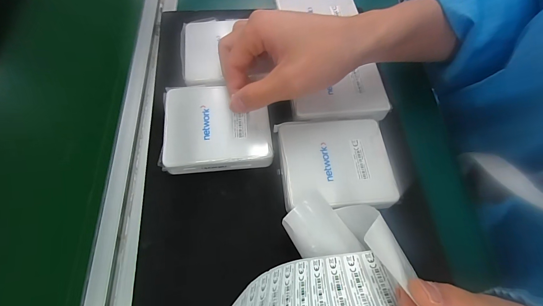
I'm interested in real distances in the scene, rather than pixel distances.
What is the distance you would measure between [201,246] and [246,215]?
44 millimetres

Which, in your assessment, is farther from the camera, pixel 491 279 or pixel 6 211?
pixel 6 211

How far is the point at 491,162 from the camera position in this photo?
0.239 m

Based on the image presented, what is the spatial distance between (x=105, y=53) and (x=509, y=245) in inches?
39.73

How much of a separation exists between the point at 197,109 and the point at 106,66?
0.775 m

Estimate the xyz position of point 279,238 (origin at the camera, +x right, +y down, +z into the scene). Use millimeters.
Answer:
(7, 70, 233)

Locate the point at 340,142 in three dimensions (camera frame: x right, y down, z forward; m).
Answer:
(0.063, -0.009, 0.256)

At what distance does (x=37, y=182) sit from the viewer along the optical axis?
718mm

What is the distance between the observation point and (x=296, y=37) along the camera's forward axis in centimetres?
20.5

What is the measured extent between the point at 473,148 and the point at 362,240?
167mm

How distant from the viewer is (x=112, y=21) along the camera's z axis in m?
0.838

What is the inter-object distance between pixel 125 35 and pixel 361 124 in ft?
2.863

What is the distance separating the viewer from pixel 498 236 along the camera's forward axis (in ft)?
0.802

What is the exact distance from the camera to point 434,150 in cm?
31.8

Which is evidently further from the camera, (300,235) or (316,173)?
(316,173)

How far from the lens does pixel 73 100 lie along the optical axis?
81.0 centimetres

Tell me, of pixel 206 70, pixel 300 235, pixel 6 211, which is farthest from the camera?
pixel 6 211

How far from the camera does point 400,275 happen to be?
0.156m

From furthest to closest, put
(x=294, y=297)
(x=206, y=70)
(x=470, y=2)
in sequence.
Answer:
(x=206, y=70) → (x=470, y=2) → (x=294, y=297)

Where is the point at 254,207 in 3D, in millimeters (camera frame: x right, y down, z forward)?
(-15, 48, 247)

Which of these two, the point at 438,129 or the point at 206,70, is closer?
the point at 206,70

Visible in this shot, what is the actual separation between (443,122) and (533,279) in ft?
0.562

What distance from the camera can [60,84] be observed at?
782 millimetres
